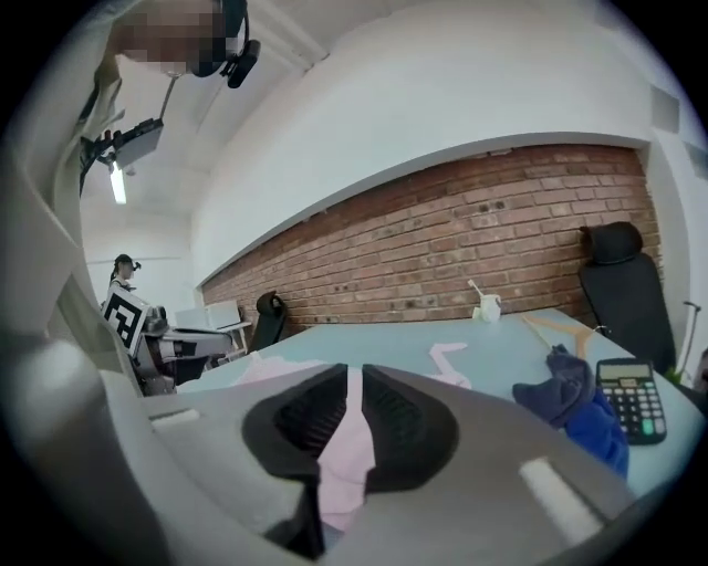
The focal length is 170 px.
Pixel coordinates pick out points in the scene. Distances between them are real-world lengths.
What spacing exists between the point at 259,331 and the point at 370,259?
969mm

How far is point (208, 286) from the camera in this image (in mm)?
2462

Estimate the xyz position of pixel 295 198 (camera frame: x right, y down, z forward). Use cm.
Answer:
(-34.2, -49.1, 87.6)

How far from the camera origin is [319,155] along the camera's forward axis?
0.759 metres

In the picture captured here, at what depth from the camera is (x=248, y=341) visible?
62.85 inches

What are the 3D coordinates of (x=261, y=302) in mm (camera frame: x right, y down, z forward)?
(-673, 139, 1108)

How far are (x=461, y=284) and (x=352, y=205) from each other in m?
0.669

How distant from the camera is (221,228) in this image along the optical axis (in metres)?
1.539

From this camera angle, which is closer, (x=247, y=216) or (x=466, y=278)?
(x=466, y=278)

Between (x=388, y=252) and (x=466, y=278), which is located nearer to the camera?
(x=466, y=278)

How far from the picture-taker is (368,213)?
2.661ft

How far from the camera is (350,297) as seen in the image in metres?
0.911

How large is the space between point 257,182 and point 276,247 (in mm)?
546

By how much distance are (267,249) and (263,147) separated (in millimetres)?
850

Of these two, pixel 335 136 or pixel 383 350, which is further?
pixel 335 136

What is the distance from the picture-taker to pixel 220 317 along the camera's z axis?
142.0 cm

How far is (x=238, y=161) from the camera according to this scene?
1.258 meters
